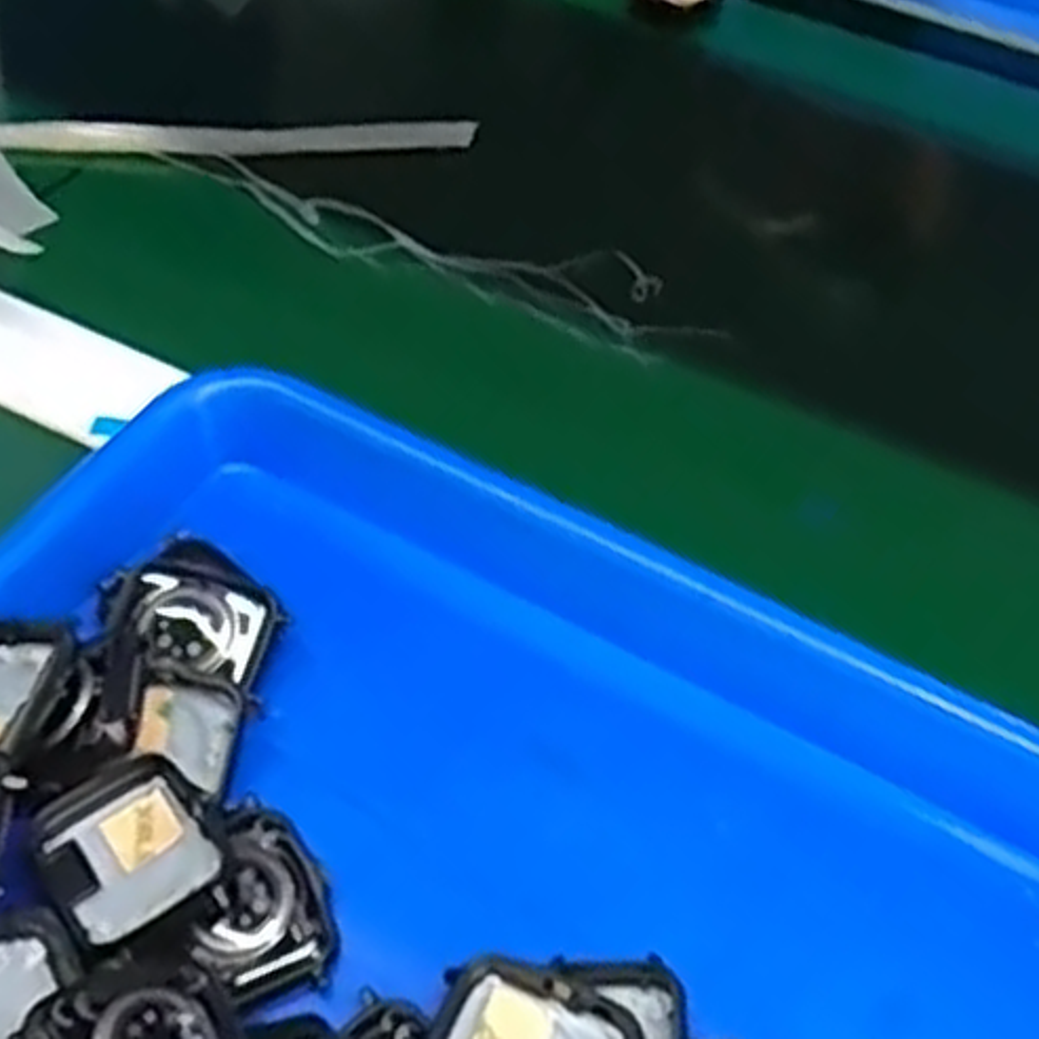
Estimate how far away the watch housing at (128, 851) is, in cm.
31.7
